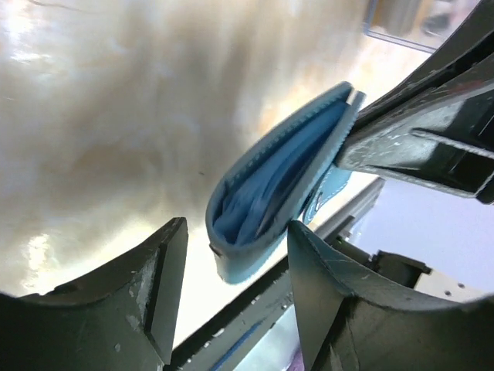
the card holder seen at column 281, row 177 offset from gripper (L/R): Right by 1.8 centimeters.
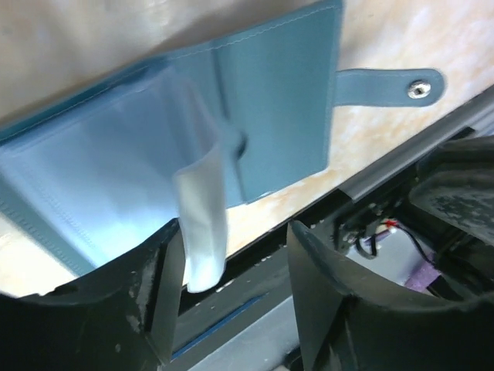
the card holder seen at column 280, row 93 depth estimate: 15.6 centimeters.
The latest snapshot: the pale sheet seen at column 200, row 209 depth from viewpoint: 11.5 centimeters.
